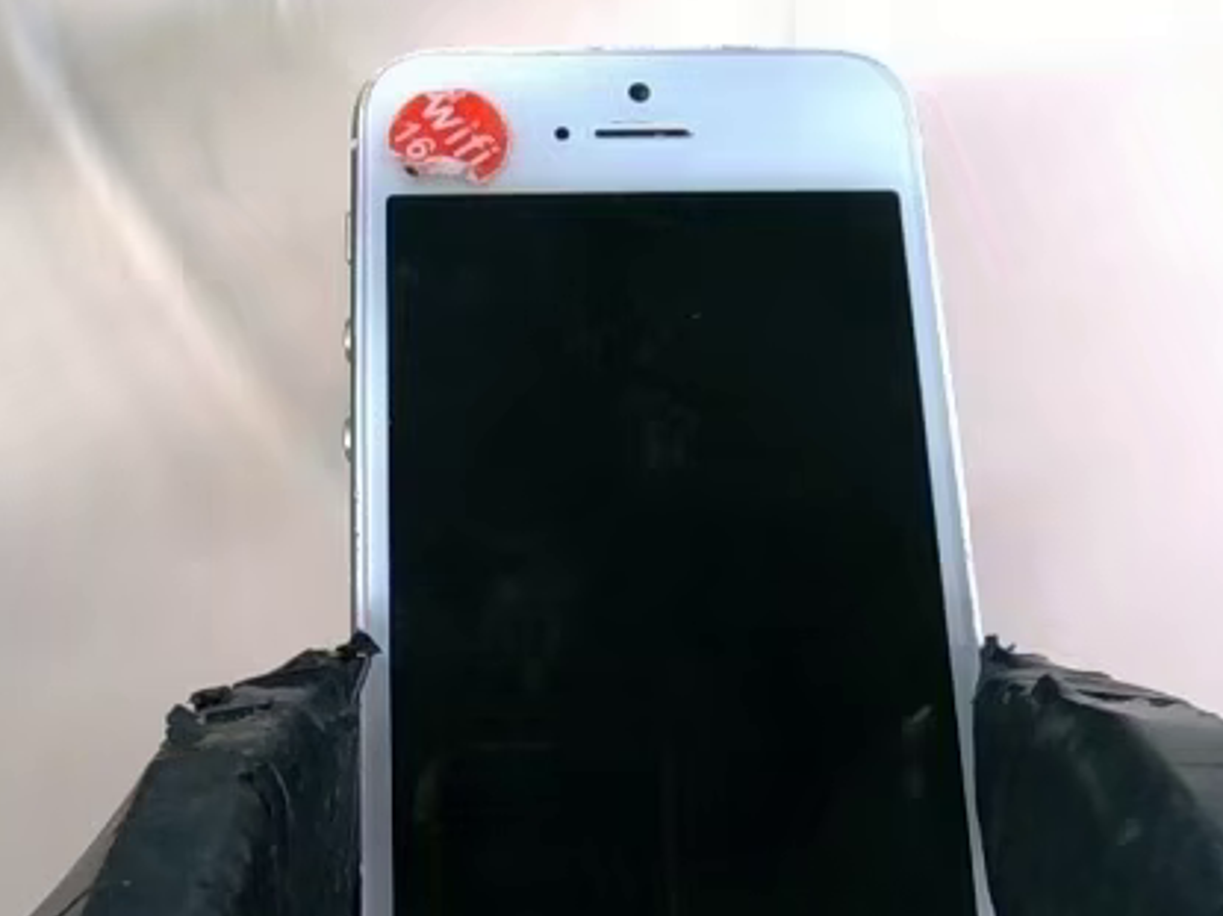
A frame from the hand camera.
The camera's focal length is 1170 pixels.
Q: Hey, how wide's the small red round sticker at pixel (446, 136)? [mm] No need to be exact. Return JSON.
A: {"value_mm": 12}
